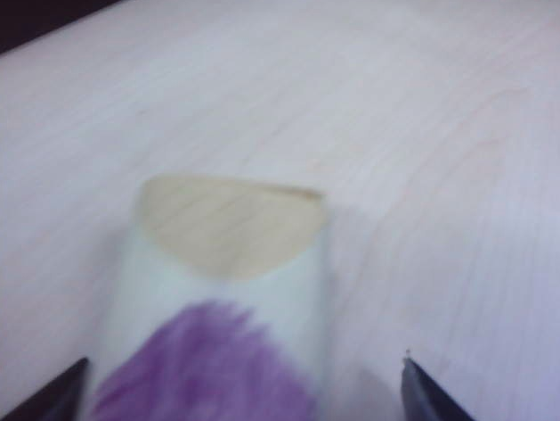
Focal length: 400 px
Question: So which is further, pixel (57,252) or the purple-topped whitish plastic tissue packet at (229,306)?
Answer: pixel (57,252)

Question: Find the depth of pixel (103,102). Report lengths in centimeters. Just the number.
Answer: 17.6

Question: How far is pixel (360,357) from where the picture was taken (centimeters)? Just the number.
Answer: 11.3

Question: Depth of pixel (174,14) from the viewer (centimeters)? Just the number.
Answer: 22.8

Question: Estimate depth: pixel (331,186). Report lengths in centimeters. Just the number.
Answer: 15.3

